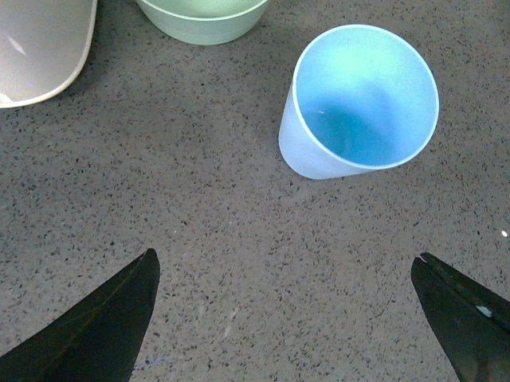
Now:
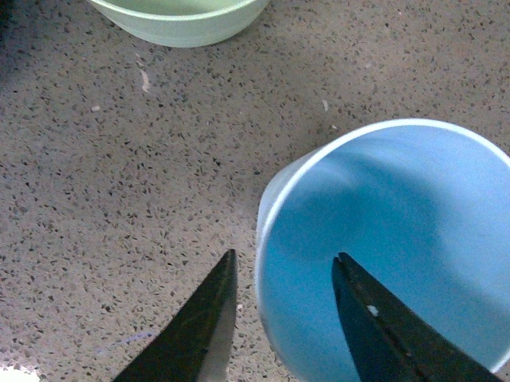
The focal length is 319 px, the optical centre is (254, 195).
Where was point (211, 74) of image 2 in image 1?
[233, 61]
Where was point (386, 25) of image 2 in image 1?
[343, 17]
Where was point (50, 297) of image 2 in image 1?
[145, 218]
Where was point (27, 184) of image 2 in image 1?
[120, 144]
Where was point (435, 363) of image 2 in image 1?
on the gripper
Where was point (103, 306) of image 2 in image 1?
[182, 221]
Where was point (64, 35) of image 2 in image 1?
[133, 47]
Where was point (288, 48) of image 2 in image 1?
[281, 39]
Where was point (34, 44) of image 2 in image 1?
[114, 54]
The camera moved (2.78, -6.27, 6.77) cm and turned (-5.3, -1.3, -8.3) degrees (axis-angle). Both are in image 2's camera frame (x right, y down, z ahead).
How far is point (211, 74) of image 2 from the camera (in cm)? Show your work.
In image 1: (233, 61)
Lens distortion: small
With the camera's turn undone = (233, 61) rotated by (5.3, 1.3, 8.3) degrees = (262, 24)
Shift in x = 262 − 211 = 51 px
Pixels from centre = 262 − 254 = 8 px
Depth = (focal length × move right − pixels from centre × move ahead) / shift = (319 × 2.78 − 8 × 6.77) / 51 = (886.82 − 54.16) / 51 = 832.66 / 51 = 16.3 cm
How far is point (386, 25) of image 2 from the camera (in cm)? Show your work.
In image 1: (343, 17)
Lens distortion: small
With the camera's turn undone = (343, 17) rotated by (5.3, 1.3, 8.3) degrees = (385, -9)
Shift in y = -9 − 25 = -34 px
Pixels from centre = -9 − 195 = -204 px
Depth = (focal length × move down − pixels from centre × move ahead) / shift = (319 × (-6.27) − (-204) × 6.77) / (-34) = (-2000.13 − (-1381.08)) / (-34) = -619.05 / (-34) = 18.2 cm
